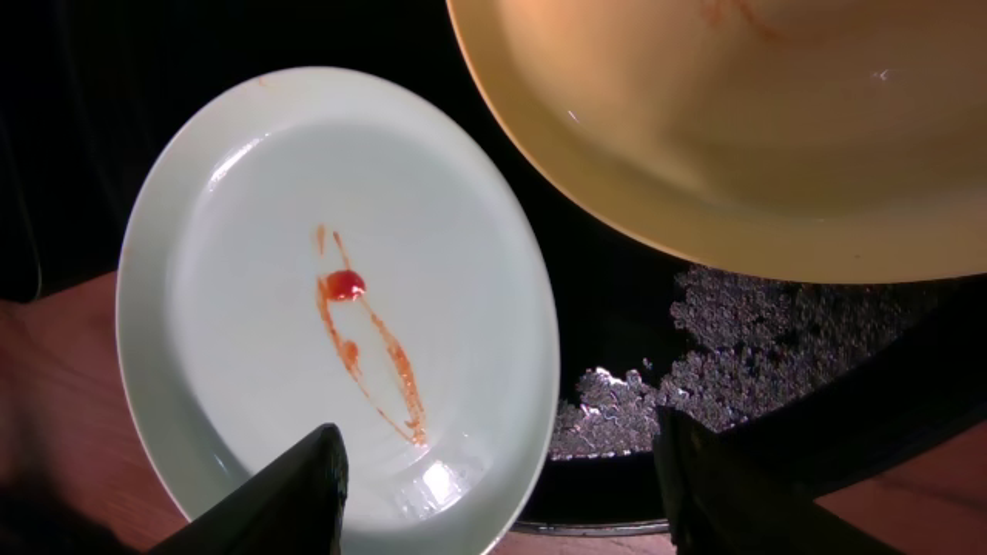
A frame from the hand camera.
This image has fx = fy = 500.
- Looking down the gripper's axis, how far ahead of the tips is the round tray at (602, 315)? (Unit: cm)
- 7 cm
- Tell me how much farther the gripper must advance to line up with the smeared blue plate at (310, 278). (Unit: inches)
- 4 in
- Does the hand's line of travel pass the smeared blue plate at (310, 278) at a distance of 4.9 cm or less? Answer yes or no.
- No
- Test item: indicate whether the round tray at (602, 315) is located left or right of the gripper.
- Right
